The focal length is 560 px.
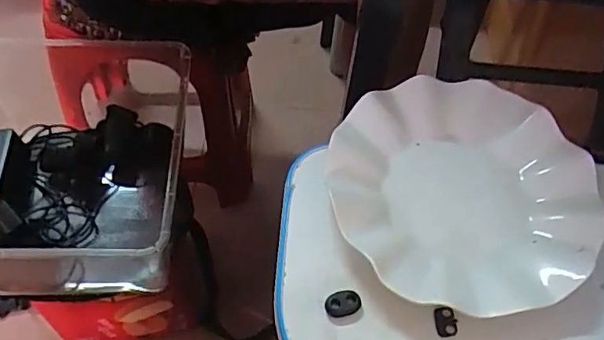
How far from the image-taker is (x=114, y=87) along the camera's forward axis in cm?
131.3

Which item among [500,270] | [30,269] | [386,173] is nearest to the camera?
[500,270]

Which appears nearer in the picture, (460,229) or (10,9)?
(460,229)

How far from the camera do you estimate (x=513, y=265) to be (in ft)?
1.169

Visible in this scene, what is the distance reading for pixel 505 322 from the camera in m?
0.338

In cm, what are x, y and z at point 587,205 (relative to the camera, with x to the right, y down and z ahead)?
(19.4, 2.4, 37.4)

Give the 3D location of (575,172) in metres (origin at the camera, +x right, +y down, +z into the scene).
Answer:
(0.193, 0.002, 0.390)

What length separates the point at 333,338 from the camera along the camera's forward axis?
0.326 meters

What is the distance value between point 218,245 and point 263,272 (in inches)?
3.97

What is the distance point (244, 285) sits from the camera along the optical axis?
1.036m

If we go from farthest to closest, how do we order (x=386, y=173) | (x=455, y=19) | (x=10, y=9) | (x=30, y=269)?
(x=10, y=9)
(x=30, y=269)
(x=455, y=19)
(x=386, y=173)

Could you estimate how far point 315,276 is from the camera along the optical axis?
1.133ft

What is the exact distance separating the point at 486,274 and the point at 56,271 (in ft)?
1.533

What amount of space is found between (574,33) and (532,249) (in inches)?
48.30

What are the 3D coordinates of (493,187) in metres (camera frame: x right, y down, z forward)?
(0.137, 0.013, 0.396)

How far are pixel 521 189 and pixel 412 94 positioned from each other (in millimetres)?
106

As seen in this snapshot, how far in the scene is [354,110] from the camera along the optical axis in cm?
40.6

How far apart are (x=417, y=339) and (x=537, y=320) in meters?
0.077

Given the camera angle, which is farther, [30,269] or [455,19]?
[30,269]

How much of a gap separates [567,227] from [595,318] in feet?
0.197

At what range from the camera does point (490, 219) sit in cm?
37.9

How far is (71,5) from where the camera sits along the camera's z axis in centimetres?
78.7

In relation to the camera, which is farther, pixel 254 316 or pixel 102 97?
pixel 102 97
